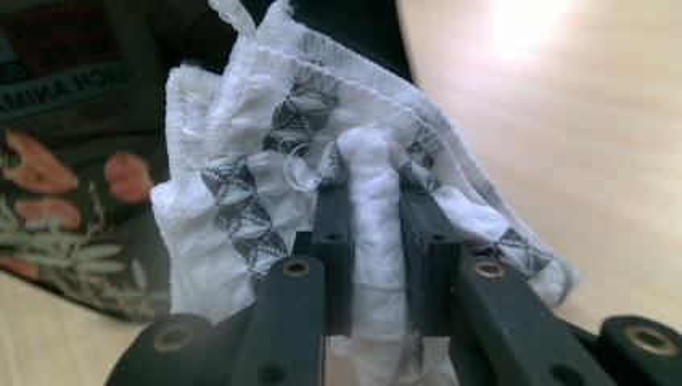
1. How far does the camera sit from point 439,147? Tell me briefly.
Looks like 110 mm.
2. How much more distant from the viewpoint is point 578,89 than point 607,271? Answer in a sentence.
The gap is 78 mm.
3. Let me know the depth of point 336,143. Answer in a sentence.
That's 98 mm.
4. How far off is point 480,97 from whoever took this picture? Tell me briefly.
Depth: 233 mm.
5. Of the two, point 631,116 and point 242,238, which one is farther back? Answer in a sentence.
That's point 631,116.
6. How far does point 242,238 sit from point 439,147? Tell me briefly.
Straight line: 66 mm.
